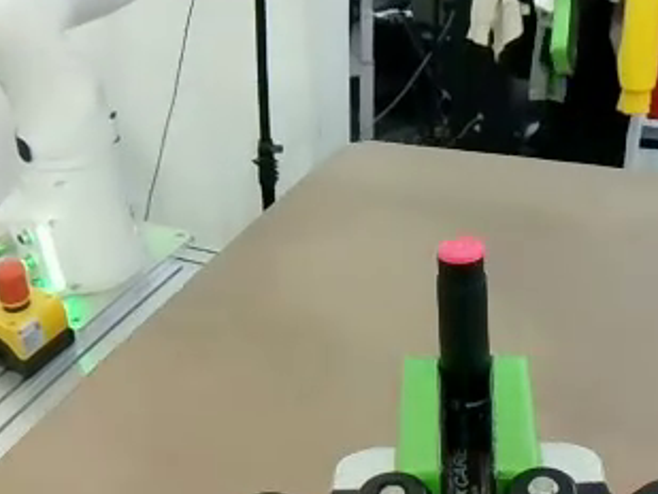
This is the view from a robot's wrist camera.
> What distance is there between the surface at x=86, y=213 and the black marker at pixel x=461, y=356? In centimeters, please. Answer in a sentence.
The vector from the surface at x=86, y=213 to the black marker at pixel x=461, y=356 has a length of 75.8cm.
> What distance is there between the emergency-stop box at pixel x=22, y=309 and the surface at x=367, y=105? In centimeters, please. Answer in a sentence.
The vector from the emergency-stop box at pixel x=22, y=309 to the surface at x=367, y=105 has a length of 262.5cm.
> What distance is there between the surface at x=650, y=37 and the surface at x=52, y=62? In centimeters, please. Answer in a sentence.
The vector from the surface at x=650, y=37 to the surface at x=52, y=62 has a length of 137.7cm.
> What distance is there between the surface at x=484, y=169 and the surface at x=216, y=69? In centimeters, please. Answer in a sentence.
The vector from the surface at x=484, y=169 to the surface at x=216, y=69 has a length of 116.0cm.
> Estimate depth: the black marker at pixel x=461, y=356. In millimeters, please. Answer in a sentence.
The black marker at pixel x=461, y=356 lies at roughly 131mm from the camera.
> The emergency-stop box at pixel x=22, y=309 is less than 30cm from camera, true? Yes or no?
No
